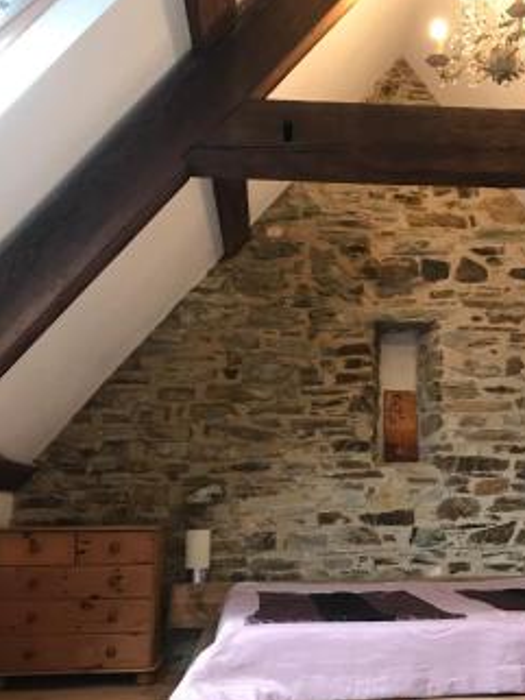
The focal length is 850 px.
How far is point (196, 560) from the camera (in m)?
4.59
